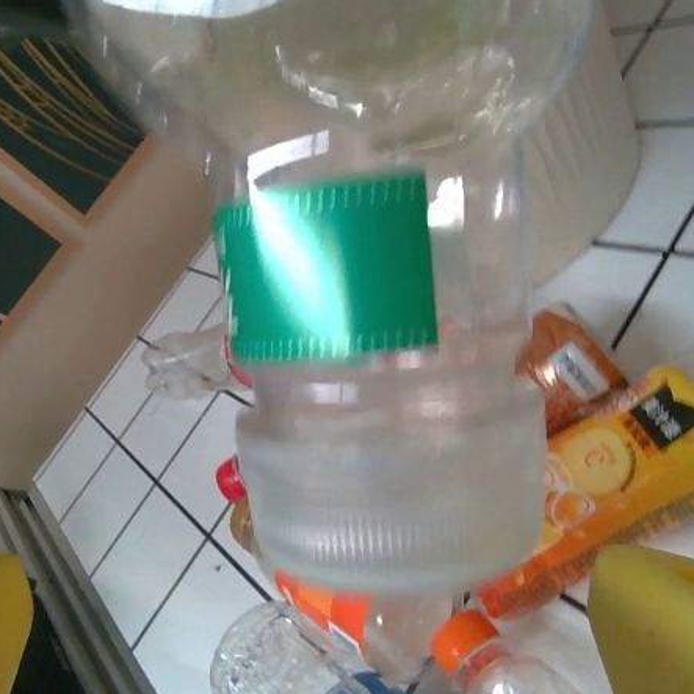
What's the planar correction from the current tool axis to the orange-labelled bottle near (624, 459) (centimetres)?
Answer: 13.1 centimetres right, 7.7 centimetres down
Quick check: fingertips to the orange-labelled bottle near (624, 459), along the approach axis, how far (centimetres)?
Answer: roughly 13.7 centimetres
